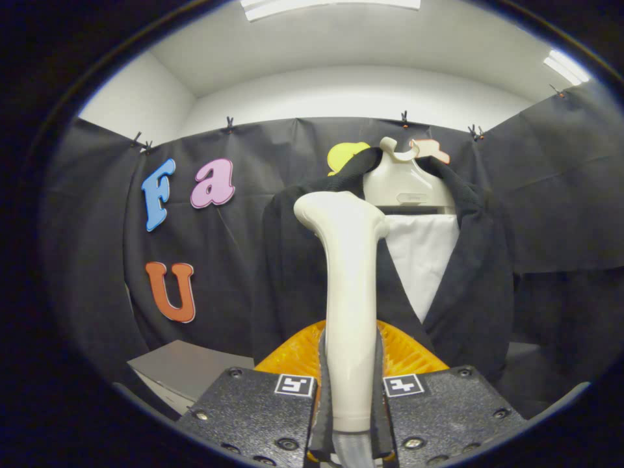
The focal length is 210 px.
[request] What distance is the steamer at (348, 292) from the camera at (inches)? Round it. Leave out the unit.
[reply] 5
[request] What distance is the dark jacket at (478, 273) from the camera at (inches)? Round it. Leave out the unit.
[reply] 8
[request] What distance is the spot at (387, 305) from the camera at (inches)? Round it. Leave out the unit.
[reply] 8
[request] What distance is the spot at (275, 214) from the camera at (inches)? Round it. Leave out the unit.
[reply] 11
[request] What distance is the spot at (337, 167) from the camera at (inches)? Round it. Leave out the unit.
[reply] 29
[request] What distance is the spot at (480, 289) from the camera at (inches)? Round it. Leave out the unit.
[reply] 7
